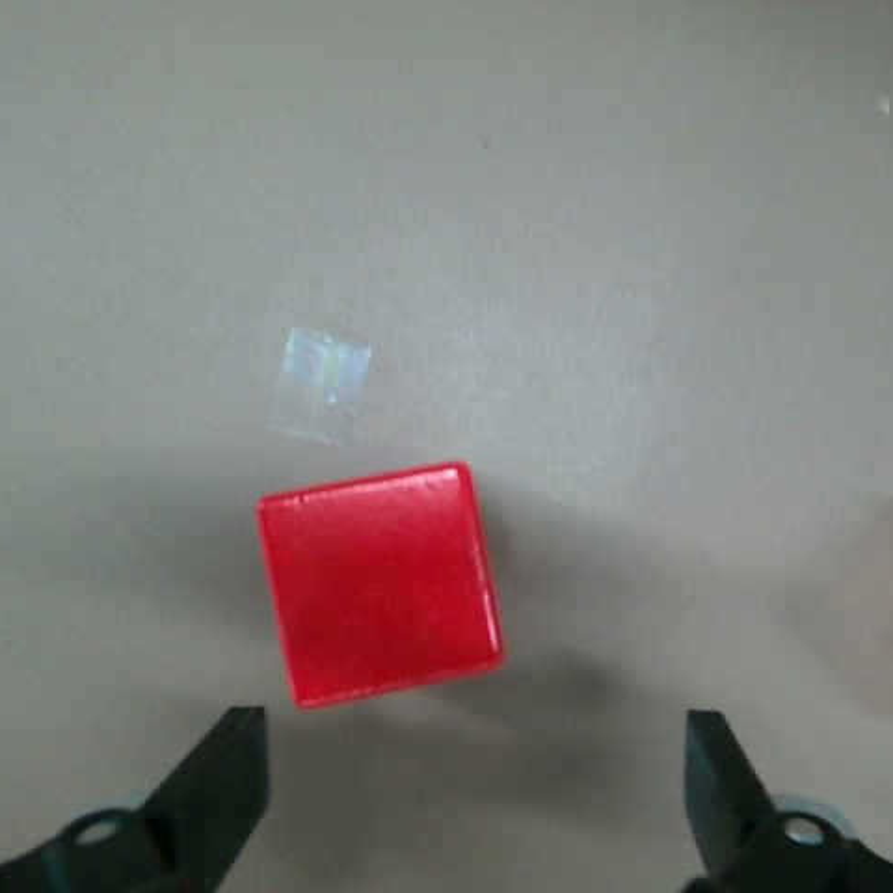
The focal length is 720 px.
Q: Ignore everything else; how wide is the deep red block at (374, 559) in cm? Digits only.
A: 4.7
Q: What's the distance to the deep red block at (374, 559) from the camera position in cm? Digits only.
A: 15.9
